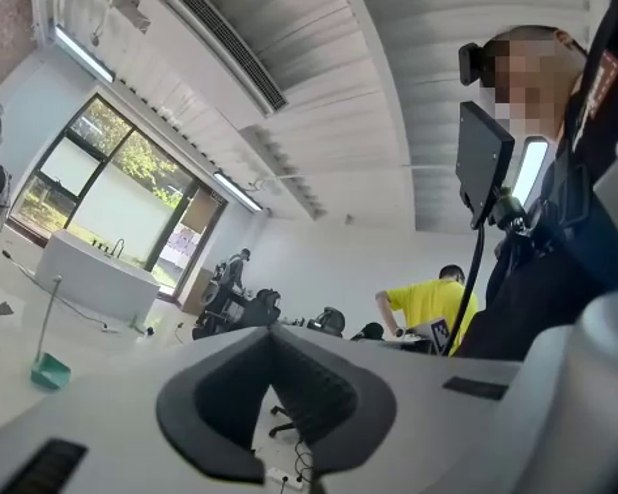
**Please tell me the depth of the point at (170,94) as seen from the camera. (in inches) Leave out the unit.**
119

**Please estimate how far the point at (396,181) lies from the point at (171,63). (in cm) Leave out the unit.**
479

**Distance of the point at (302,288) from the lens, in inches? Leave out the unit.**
225

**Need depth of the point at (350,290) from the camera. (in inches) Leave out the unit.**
204

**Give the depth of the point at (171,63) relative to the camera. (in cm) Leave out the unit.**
196

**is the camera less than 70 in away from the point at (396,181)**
No

